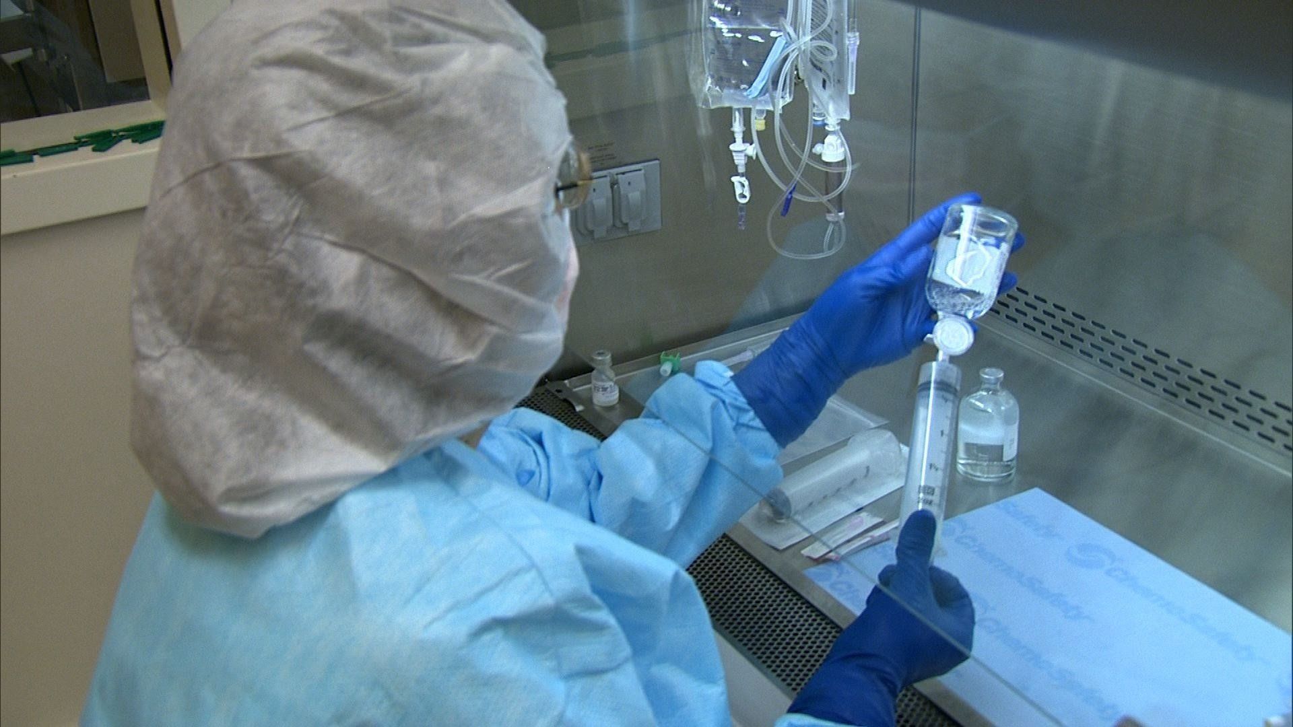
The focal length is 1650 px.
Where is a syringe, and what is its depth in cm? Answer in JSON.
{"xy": [933, 439], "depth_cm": 100.3}
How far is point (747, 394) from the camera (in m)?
1.086
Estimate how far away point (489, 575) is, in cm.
85.4
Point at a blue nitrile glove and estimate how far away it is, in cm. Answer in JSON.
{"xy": [850, 329], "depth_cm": 107.7}
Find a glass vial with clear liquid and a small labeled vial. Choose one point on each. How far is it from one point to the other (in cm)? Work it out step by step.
Glass vial with clear liquid: pixel (969, 260), depth ≈ 103.1 cm
Small labeled vial: pixel (988, 431), depth ≈ 101.4 cm
Gap across the image ≈ 10.6 cm
Depth gap = 103.1 − 101.4 = 1.7 cm
Distance = √(gap across the image² + depth gap²) = √(10.6² + 1.7²) = 10.7 cm
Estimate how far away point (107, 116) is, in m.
1.290
